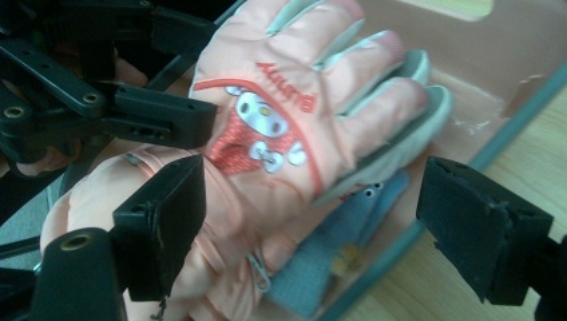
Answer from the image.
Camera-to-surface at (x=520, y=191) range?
about 17.1 centimetres
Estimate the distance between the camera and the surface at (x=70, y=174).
about 20.3 centimetres
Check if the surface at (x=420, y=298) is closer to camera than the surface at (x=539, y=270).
no
